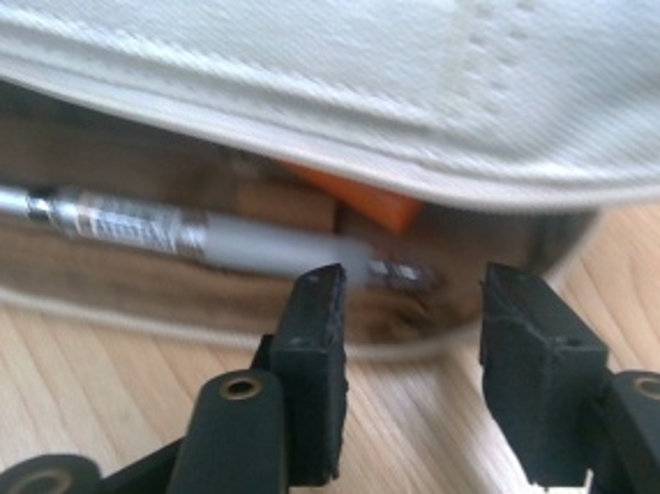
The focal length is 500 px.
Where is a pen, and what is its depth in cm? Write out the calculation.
Position in the image: (227, 241)
Endpoints: (153, 251), (161, 203)
Span in pixels = sqrt((161 - 153)^2 + (251 - 203)^2) = 49 px
Actual span: about 1.2 cm
Depth = focal length * actual span / span in pixels = 500 * 1.2 / 49 = 12.2 cm
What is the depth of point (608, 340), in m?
0.129
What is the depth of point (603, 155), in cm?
8.0
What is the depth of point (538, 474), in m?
0.076
